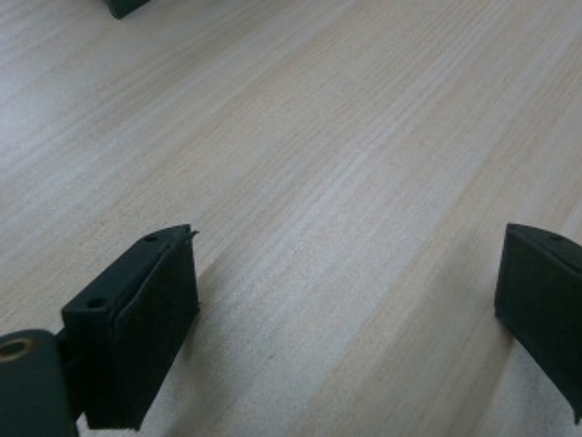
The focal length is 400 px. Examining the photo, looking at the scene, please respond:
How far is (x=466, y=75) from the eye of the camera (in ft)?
0.47

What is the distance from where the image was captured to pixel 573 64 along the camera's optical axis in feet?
0.48

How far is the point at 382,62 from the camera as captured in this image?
0.15 meters

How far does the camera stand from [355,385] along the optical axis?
0.309ft

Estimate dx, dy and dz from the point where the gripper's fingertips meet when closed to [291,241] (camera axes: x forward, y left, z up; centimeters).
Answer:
(0.1, 1.6, 0.1)

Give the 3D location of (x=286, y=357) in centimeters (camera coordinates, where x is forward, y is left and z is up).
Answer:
(9.8, 0.1, -3.5)

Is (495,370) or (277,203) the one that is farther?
(277,203)

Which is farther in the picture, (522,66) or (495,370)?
(522,66)

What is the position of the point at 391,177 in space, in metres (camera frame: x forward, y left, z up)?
(0.123, -0.032, 0.013)

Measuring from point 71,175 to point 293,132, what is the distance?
0.07 m

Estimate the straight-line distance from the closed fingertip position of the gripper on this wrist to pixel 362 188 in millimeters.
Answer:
20

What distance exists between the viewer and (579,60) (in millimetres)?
146

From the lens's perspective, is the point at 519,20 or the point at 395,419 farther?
the point at 519,20

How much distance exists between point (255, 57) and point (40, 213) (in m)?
0.09

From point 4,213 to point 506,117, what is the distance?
6.52 inches

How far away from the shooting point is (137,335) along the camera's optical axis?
0.06 metres

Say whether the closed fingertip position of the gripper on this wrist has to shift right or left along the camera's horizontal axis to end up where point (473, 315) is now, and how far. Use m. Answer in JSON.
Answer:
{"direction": "right", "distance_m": 0.032}

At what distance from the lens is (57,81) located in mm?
152

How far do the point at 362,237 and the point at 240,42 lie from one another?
0.317ft

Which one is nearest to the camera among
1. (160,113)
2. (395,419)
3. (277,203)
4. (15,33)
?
(395,419)

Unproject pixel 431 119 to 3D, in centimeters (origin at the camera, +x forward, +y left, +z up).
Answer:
(13.5, -4.9, 3.4)

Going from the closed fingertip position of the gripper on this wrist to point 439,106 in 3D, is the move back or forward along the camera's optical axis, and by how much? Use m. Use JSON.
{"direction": "forward", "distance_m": 0.025}

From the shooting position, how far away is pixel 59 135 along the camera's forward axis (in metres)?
0.14

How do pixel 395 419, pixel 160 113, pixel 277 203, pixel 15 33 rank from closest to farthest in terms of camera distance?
pixel 395 419 < pixel 277 203 < pixel 160 113 < pixel 15 33

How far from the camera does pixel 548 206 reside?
0.12 metres

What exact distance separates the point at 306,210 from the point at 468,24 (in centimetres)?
11.2

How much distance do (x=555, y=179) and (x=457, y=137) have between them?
0.03 meters
